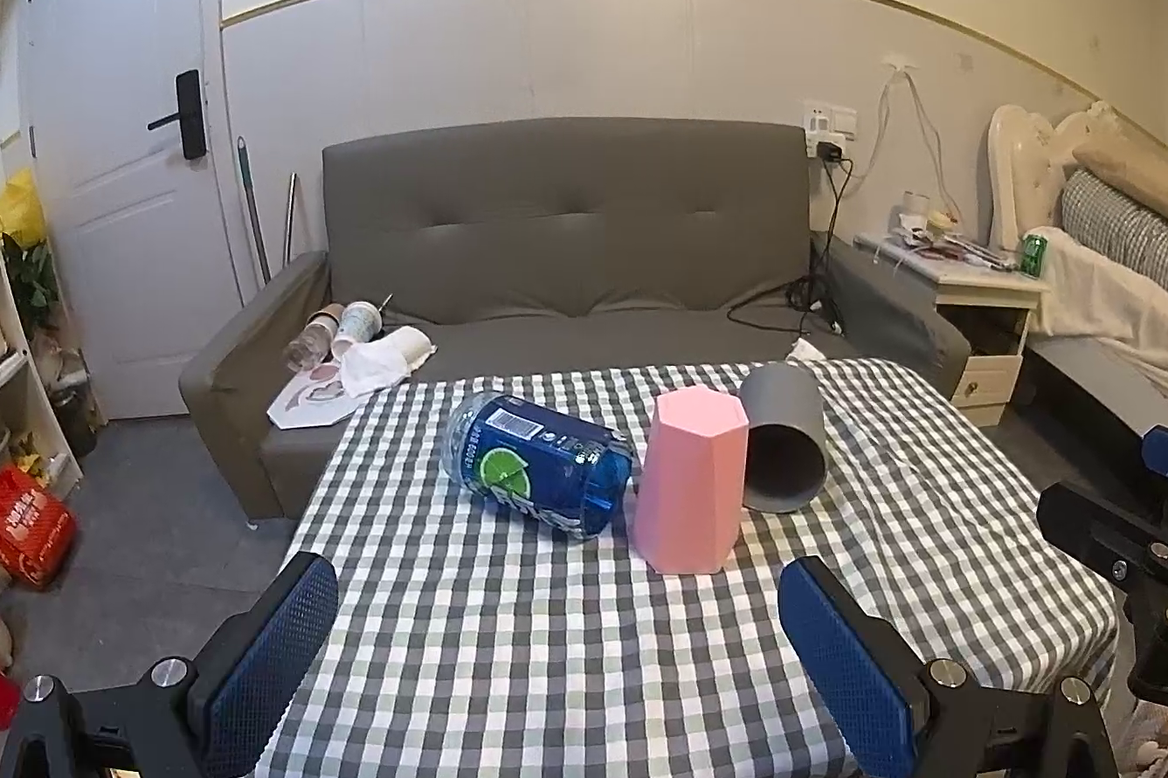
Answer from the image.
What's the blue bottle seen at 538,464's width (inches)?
2.6 in.

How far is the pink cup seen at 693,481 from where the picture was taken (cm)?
27.0 cm.

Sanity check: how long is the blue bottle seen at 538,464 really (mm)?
120 mm.

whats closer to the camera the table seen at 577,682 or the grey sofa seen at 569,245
The table.

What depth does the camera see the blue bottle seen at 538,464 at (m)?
0.312 m.

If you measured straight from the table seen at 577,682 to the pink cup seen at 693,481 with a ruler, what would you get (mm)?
118 mm.

